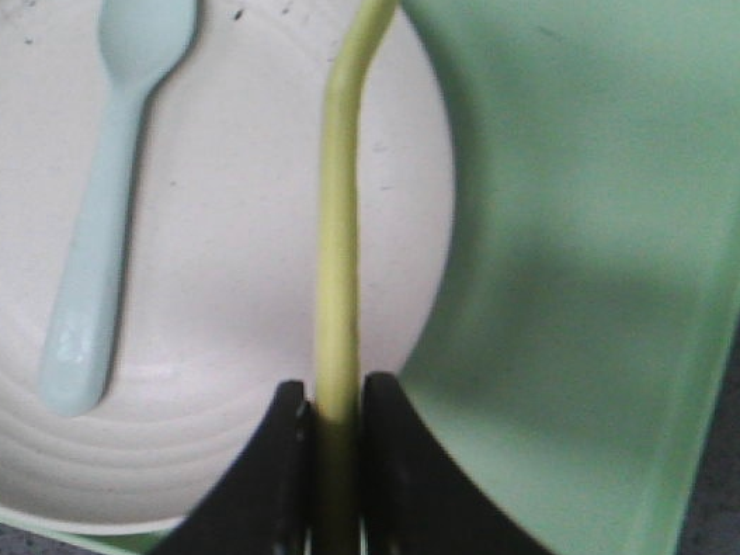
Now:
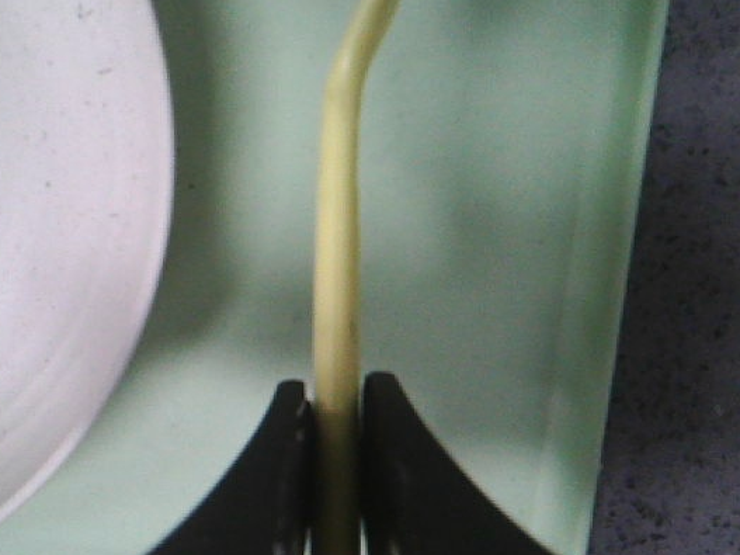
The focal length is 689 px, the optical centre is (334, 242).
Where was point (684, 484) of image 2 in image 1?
[733, 548]
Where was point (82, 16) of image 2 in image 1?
[377, 150]
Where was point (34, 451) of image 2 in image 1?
hidden
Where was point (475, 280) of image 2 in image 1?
[604, 373]
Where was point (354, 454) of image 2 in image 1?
on the gripper
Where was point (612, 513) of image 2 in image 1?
out of view
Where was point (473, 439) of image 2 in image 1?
[588, 489]
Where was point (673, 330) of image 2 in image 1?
[736, 433]
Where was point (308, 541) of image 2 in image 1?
on the gripper
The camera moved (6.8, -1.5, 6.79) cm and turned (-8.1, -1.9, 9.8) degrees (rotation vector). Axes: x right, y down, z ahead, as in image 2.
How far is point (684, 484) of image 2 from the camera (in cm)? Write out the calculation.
In image 1: (733, 548)
Lens distortion: small
With the camera's turn undone = (733, 548) rotated by (8.1, 1.9, -9.8) degrees = (783, 372)
Disparity in y = 372 - 484 = -112 px
Pixels from centre = 372 - 242 = 130 px
Depth = (focal length * move down - pixels from centre * move ahead) / disparity = (689 * (-1.5) - 130 * 6.79) / (-112) = (-1033.5 - 882.7) / (-112) = -1916.2 / (-112) = 17.1 cm
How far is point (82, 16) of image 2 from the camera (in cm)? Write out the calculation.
In image 1: (377, 150)
Lens distortion: small
With the camera's turn undone = (377, 150) rotated by (8.1, 1.9, -9.8) degrees = (376, 40)
Disparity in x = 376 - 82 = 294 px
Pixels from centre = 376 - 334 = 42 px
Depth = (focal length * move right - pixels from centre * move ahead) / disparity = (689 * 6.8 - 42 * 6.79) / 294 = (4685.2 - 285.18) / 294 = 4400.02 / 294 = 15.0 cm
